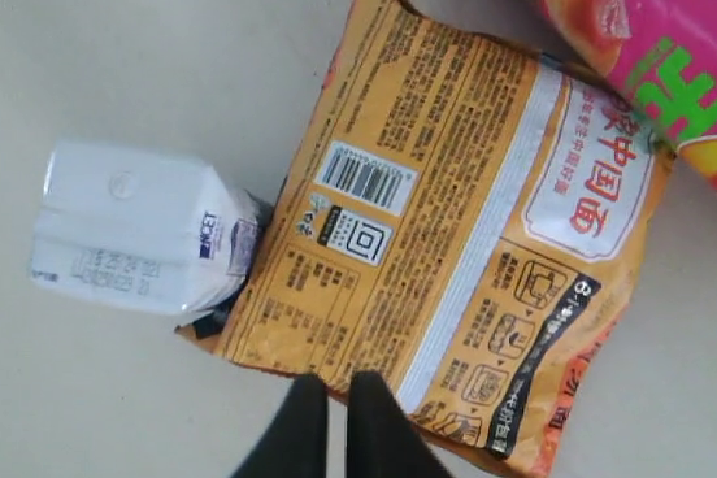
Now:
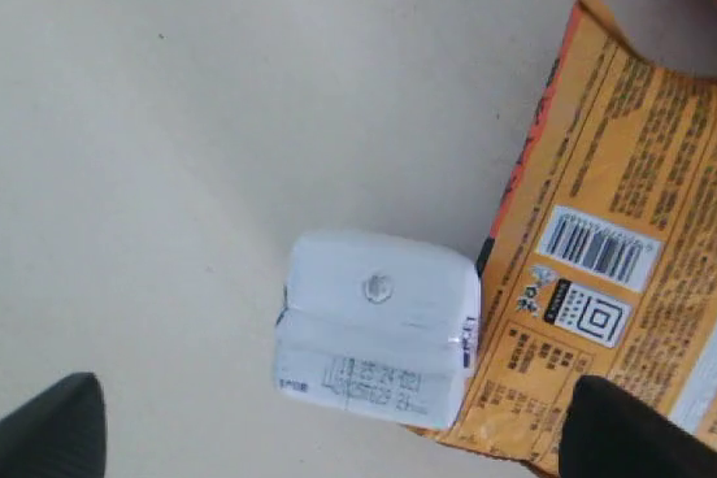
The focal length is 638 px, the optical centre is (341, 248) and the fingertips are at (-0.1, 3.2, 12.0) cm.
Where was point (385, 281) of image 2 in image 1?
[130, 179]
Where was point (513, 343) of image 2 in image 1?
[291, 264]
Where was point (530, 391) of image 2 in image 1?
[306, 307]
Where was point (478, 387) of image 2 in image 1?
[260, 305]
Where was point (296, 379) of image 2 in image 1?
[48, 270]
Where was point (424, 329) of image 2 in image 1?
[162, 221]
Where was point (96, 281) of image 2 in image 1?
out of view
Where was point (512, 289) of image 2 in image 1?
[293, 215]
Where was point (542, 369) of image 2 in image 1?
[316, 287]
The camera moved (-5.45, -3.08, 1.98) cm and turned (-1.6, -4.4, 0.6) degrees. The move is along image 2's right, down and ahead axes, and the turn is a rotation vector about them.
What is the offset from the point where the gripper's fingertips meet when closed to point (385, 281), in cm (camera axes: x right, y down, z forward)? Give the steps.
Match in image 1: (130, 179)
Lens distortion: small
Without the rotation = (130, 179) rotated by (1.6, 4.4, -0.6) degrees = (182, 165)
Shift in x = 182 − 385 = -203 px
Pixels from centre = 182 − 341 = -159 px
Depth = (focal length × move right − pixels from centre × move ahead) ÷ shift = (638 × (-5.45) − (-159) × 1.98) ÷ (-203) = (-3477.1 − (-314.82)) ÷ (-203) = -3162.28 ÷ (-203) = 15.6 cm
Right of the camera = (x − centre x) × depth ÷ focal length = (385 − 341) × 15.6 ÷ 638 = 1.1 cm
Down from the camera = (y − centre y) × depth ÷ focal length = (281 − 248) × 15.6 ÷ 638 = 0.8 cm
Offset = (right, down, depth) − fingertips = (1.1, 0.8, 15.6) − (-0.1, 3.2, 12.0) = (1.2, -2.4, 3.6) cm
Would closing now pinch that exact spot? no
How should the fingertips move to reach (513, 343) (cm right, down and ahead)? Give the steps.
Match in image 1: (291, 264)
Lens distortion: small
Without the rotation = (291, 264) rotated by (1.6, 4.4, -0.6) degrees = (340, 246)
Shift in x = 340 − 513 = -173 px
Pixels from centre = 340 − 341 = -1 px
Depth = (focal length × move right − pixels from centre × move ahead) ÷ shift = (638 × (-5.45) − (-1) × 1.98) ÷ (-173) = (-3477.1 − (-1.98)) ÷ (-173) = -3475.12 ÷ (-173) = 20.1 cm
Right of the camera = (x − centre x) × depth ÷ focal length = (513 − 341) × 20.1 ÷ 638 = 5.4 cm
Down from the camera = (y − centre y) × depth ÷ focal length = (343 − 248) × 20.1 ÷ 638 = 3.0 cm
Offset = (right, down, depth) − fingertips = (5.4, 3.0, 20.1) − (-0.1, 3.2, 12.0) = (5.5, -0.2, 8.1) cm
Would closing now pinch that exact spot? no
